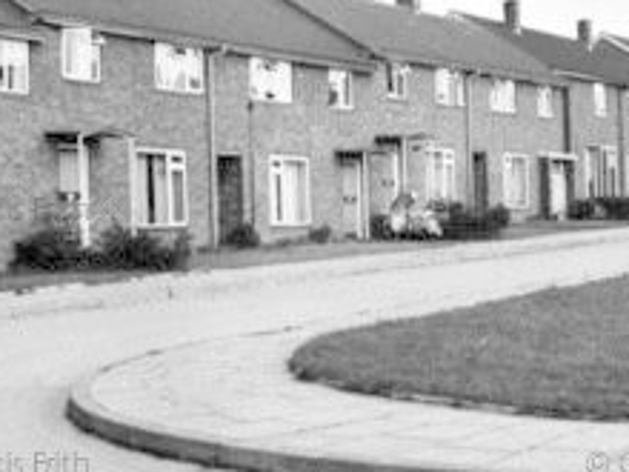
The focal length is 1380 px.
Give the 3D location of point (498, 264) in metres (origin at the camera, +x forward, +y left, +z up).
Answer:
(27.38, -3.68, -0.57)

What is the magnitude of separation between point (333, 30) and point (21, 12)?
13559mm

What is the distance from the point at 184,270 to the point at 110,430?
17.6 meters

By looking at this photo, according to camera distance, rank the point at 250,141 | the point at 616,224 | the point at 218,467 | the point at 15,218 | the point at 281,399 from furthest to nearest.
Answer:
1. the point at 616,224
2. the point at 250,141
3. the point at 15,218
4. the point at 281,399
5. the point at 218,467

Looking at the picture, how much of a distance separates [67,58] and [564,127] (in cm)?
2572

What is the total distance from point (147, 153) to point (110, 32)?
9.85 ft

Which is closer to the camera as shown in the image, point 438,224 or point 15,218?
point 15,218

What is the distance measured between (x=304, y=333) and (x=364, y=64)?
85.7 ft

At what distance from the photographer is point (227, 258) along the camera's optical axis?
1213 inches

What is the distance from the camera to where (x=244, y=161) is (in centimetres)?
3649

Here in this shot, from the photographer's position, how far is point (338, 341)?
13.8 m

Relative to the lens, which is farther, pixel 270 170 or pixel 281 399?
pixel 270 170

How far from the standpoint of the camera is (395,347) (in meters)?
13.1

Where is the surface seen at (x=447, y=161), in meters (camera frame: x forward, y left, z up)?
(44.70, -4.33, 2.42)

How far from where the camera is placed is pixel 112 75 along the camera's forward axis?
32.9 meters

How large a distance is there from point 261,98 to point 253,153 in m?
1.65

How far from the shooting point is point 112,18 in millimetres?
33130

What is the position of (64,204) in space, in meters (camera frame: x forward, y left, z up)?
(30.96, 5.54, 0.70)

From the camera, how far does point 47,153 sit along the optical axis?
31.0m

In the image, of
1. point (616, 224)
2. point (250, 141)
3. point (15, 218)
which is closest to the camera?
point (15, 218)

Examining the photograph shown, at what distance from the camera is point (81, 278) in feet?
84.5

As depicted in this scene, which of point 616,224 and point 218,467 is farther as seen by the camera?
point 616,224

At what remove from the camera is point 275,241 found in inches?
1445
